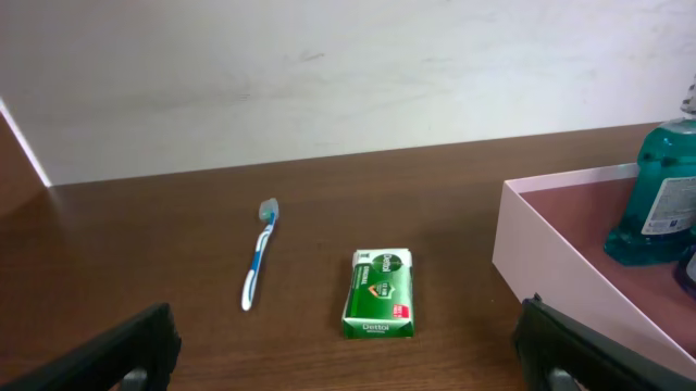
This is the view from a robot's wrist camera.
Distance of the toothbrush @ column 258, row 261 relative to the green packet @ column 380, row 292? Answer: Looks like 5.9 in.
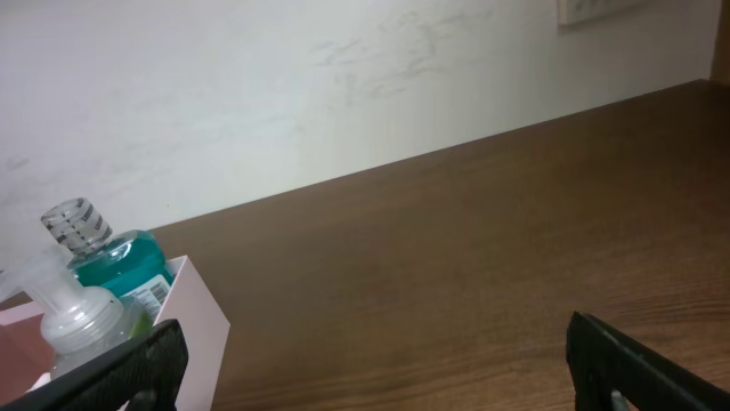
Distance of the white wall @ column 285, row 79 relative to the container wall @ column 187, row 314? Answer: Looks like 14.8 in.
